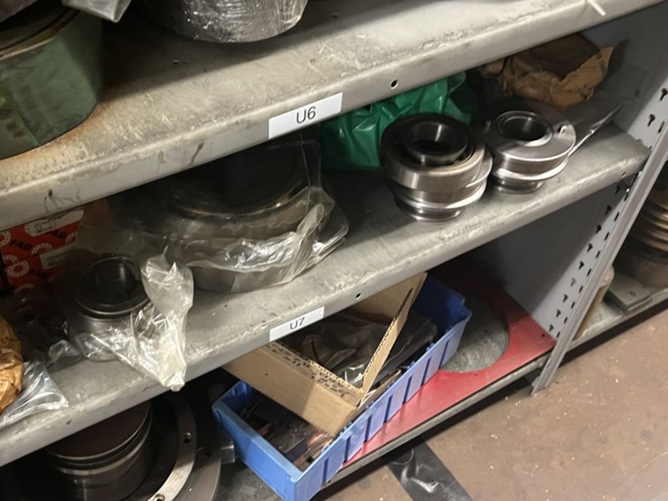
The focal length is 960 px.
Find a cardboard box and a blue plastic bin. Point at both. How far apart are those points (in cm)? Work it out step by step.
Cardboard box: pixel (319, 381), depth ≈ 104.6 cm
Blue plastic bin: pixel (357, 429), depth ≈ 114.0 cm
Gap in the image plane ≈ 8.7 cm
Depth gap = 114.0 - 104.6 = 9.4 cm
Distance = sqrt(gap in the image plane^2 + depth gap^2) = sqrt(8.7^2 + 9.4^2) = 12.8 cm
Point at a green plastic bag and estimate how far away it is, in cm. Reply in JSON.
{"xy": [376, 116], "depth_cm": 108.3}
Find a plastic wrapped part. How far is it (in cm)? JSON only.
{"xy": [230, 218], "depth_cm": 93.5}
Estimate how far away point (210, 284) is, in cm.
93.8
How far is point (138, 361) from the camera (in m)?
0.88
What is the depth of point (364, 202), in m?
1.04
